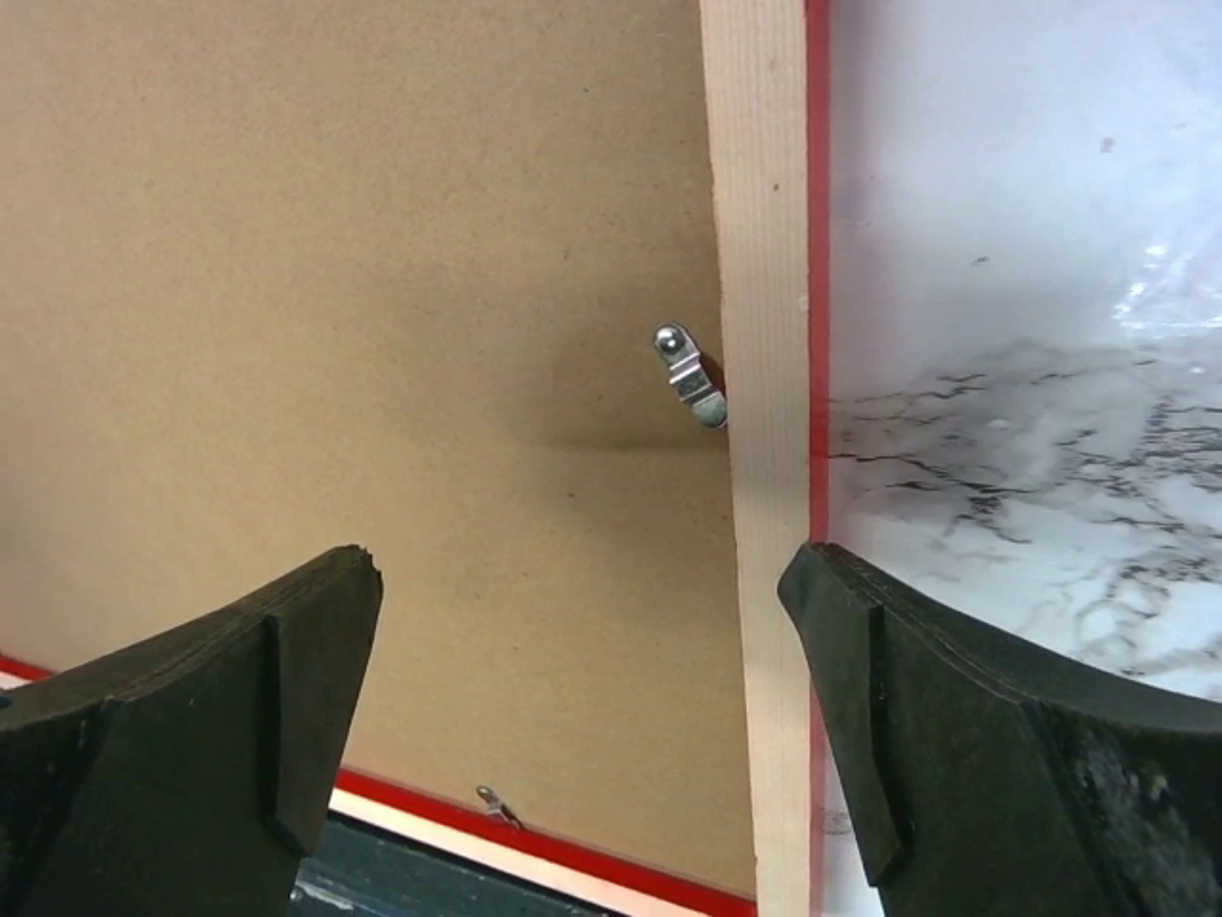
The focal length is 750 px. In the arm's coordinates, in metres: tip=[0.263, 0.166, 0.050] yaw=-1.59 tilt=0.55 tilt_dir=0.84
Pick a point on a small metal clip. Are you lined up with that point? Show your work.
Small metal clip: at (697, 383)
Going straight down, the gripper lands at: (643, 488)
Offset right in the picture ~ 0.012 m
Offset up in the picture ~ 0.028 m
Picture right, in the arm's axes = (cos(yaw), sin(yaw)) = (cos(-1.59), sin(-1.59)) = (-0.019, -1.000)
Picture up, in the arm's axes = (-sin(yaw), cos(yaw)) = (1.000, -0.019)
Move = offset right * picture right + offset up * picture up = 0.012 * (-0.019, -1.000) + 0.028 * (1.000, -0.019) = (0.028, -0.013) m
Target = tip + move = (0.263, 0.166) + (0.028, -0.013) = (0.291, 0.153) m
Distance to move = sqrt(0.028**2 + (-0.013)**2) = 0.031 m
Lined up (within 0.02 m)? 0.031 >= 0.02, so no
